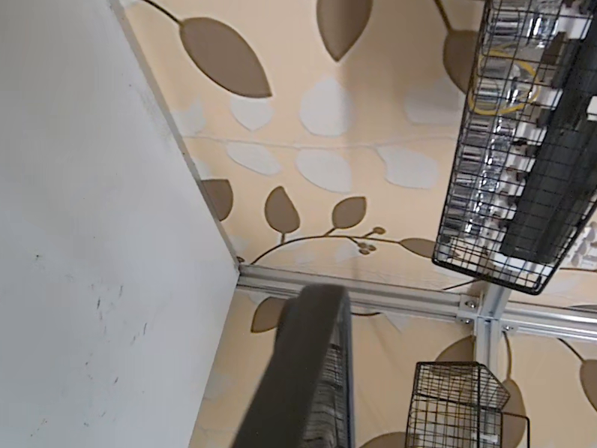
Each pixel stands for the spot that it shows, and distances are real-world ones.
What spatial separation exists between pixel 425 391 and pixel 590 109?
51.9 cm

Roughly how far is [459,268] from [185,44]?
35.0cm

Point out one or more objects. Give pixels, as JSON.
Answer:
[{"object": "slab", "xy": [290, 419]}]

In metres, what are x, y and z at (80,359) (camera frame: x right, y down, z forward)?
(-0.209, 0.121, 0.456)

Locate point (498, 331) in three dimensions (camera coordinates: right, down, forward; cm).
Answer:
(30.5, 15.7, 79.3)

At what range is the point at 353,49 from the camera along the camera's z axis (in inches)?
19.80

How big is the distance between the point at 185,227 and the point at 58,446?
0.294 meters

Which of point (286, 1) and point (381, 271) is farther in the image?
point (381, 271)

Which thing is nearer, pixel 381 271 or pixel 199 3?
pixel 199 3

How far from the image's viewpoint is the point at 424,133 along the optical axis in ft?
1.864

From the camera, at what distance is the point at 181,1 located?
1.631 feet

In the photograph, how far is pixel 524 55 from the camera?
0.283m

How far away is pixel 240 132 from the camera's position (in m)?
0.627

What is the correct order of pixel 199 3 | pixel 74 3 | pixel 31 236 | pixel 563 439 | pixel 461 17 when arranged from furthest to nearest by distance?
pixel 563 439
pixel 199 3
pixel 461 17
pixel 74 3
pixel 31 236

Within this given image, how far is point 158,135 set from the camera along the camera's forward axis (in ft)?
1.867

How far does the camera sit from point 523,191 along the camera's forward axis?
0.363m

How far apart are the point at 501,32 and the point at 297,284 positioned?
0.643m

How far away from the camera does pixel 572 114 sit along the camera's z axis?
30.7 centimetres
